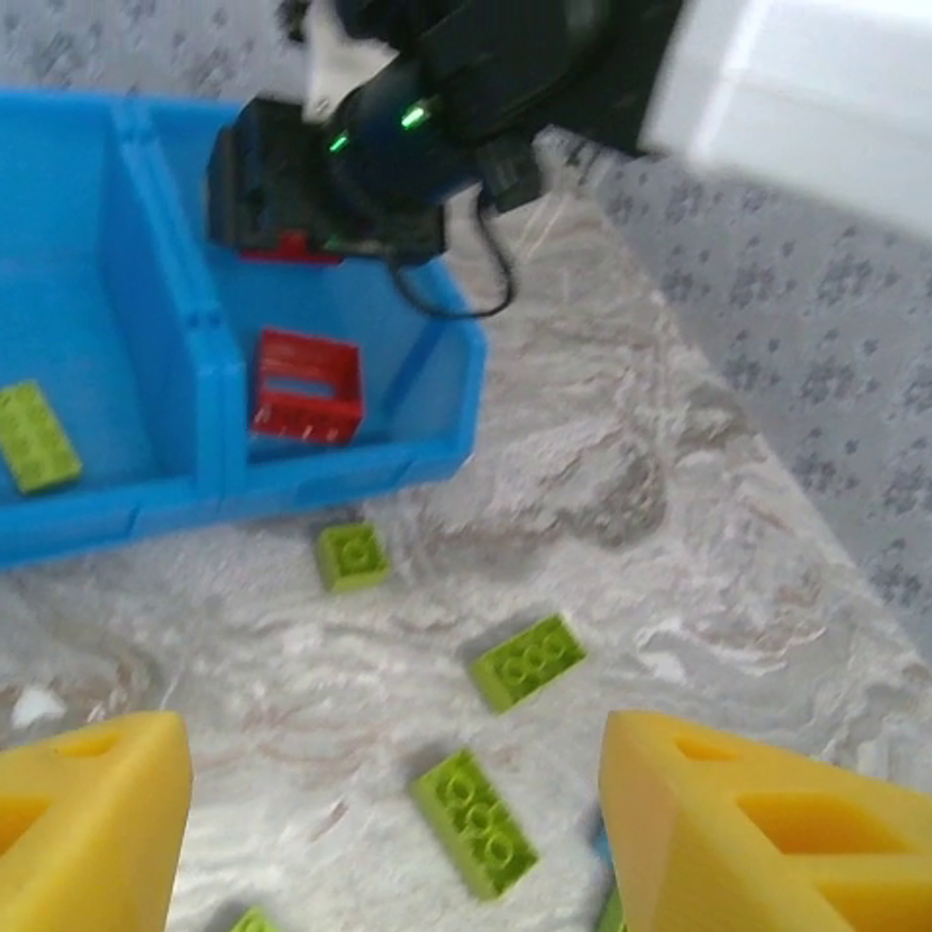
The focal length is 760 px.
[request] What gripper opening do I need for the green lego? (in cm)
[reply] 3.6cm
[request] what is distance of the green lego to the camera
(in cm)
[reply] 37.2cm
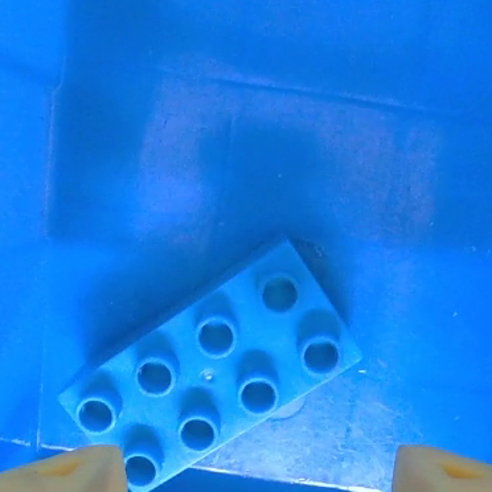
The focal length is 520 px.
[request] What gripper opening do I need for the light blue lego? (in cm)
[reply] 3.1cm
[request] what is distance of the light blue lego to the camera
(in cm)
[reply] 11.3cm
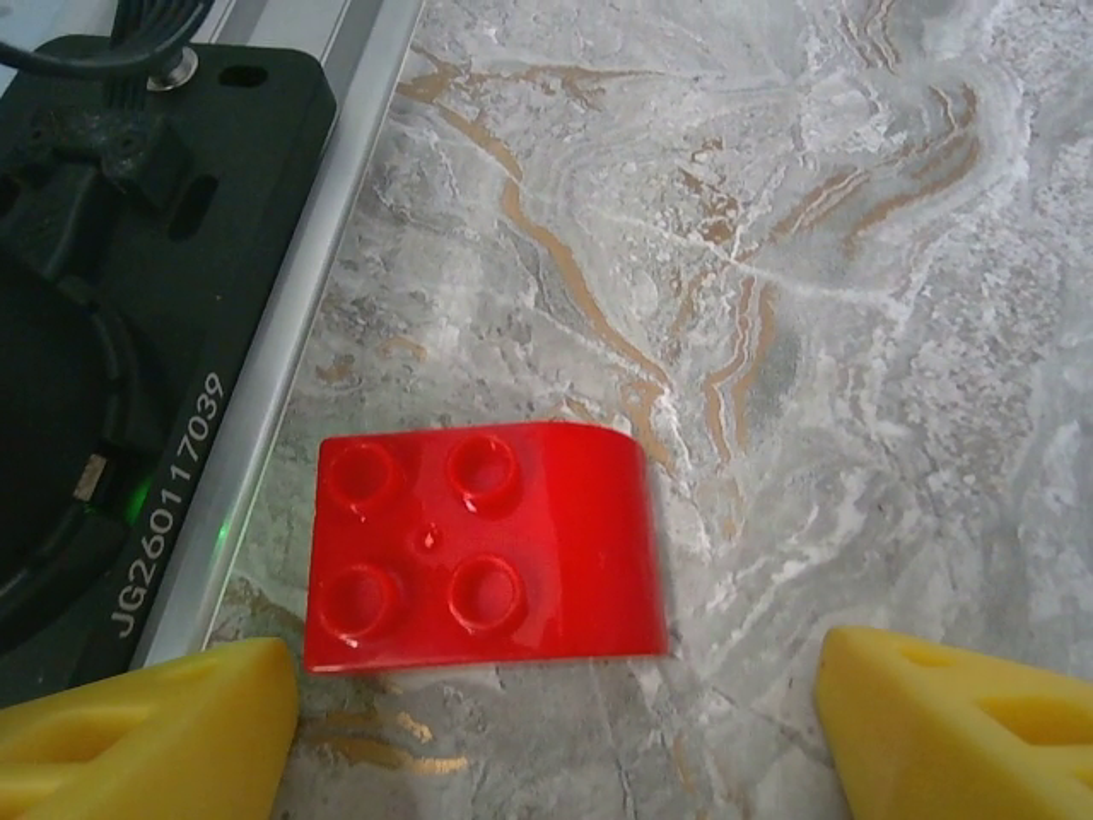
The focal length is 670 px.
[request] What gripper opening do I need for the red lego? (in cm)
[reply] 3.0cm
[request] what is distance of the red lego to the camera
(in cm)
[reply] 8.7cm
